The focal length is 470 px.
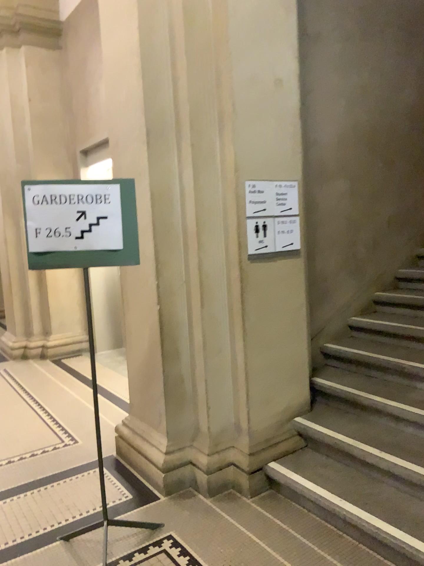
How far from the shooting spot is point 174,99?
2.71m

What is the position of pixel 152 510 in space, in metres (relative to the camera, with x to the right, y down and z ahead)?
(-0.34, 1.28, 2.65)

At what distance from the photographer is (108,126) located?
301 centimetres

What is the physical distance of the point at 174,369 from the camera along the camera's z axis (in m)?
2.93

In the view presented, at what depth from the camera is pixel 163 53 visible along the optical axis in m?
2.72

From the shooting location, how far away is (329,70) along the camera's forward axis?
3525mm

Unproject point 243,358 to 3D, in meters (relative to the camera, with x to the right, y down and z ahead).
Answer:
(0.18, 0.46, 2.83)

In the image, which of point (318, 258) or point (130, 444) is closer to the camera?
point (130, 444)

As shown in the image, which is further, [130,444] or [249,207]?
[130,444]

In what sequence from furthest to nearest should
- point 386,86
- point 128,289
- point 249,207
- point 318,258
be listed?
point 386,86
point 318,258
point 128,289
point 249,207

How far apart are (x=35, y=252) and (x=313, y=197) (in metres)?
2.10

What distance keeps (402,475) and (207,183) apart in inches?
73.7

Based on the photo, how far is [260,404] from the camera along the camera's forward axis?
2.86 m

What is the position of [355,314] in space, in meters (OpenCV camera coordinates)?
(1.16, 0.27, 3.85)

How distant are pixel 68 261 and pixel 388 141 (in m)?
3.02

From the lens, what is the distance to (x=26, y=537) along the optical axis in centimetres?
247

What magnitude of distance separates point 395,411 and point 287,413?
65cm

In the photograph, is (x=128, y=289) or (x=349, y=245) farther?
(x=349, y=245)

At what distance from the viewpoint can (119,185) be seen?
2.18 m

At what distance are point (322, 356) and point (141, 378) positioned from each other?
1.38 meters

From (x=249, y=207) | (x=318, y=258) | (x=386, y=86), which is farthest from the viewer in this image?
(x=386, y=86)

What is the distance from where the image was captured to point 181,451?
2936 mm

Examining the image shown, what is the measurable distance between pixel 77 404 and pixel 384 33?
4.12m
